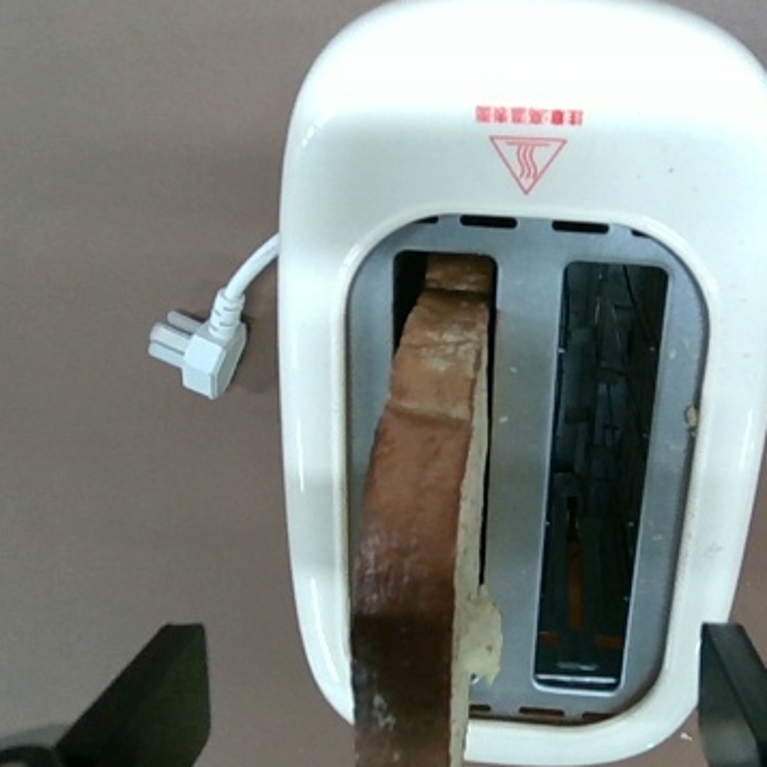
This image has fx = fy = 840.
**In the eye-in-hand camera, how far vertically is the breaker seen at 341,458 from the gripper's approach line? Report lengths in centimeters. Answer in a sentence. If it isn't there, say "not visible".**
not visible

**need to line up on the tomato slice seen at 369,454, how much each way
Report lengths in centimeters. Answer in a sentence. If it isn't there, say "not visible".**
not visible

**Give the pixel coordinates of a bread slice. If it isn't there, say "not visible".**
420,553

